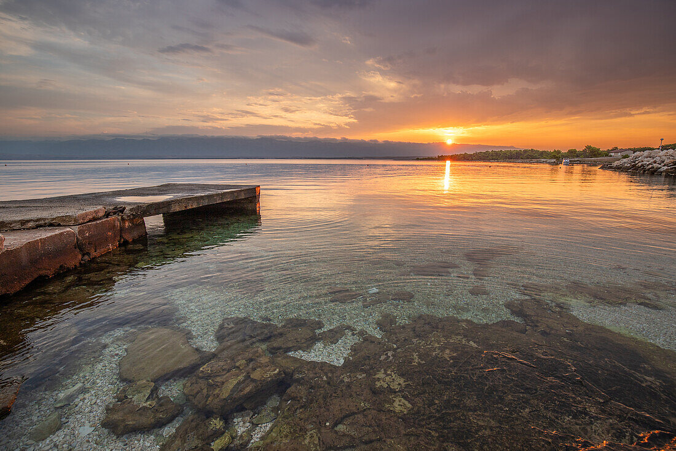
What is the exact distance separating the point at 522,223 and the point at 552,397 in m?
8.69

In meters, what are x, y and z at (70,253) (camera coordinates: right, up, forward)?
(-5.07, -0.54, 5.79)

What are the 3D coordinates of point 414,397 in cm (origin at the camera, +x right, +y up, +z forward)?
(69, -155, 277)

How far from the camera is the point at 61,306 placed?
448 centimetres

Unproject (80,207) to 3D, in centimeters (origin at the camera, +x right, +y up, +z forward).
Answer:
(-599, 42, 713)

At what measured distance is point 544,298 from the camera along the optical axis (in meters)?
4.73

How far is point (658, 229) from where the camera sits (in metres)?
9.06

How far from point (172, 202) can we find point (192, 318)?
19.2ft

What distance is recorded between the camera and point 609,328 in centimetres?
388

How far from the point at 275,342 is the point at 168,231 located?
7.48 m

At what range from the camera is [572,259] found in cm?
647

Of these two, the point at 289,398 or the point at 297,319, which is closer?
the point at 289,398

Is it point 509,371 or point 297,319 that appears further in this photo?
point 297,319

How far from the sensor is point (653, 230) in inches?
351

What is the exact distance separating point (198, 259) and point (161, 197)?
4164 mm

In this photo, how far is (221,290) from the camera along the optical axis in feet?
16.6

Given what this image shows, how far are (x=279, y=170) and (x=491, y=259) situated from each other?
49.4 metres

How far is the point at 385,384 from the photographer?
9.60ft

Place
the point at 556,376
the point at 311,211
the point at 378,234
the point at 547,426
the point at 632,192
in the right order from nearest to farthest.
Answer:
the point at 547,426 → the point at 556,376 → the point at 378,234 → the point at 311,211 → the point at 632,192

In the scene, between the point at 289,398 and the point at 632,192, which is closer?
the point at 289,398

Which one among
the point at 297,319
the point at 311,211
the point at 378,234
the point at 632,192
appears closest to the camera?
the point at 297,319

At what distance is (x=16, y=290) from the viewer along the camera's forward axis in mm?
4742

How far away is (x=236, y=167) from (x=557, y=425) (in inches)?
2784
